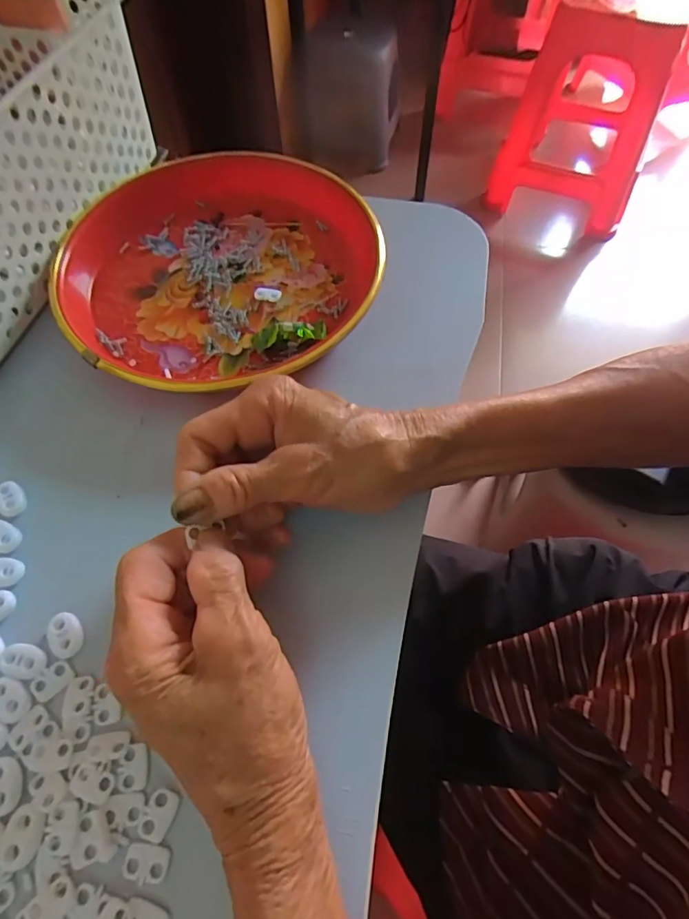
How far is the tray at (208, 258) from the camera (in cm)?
34.4
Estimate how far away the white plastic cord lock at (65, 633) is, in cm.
24.4
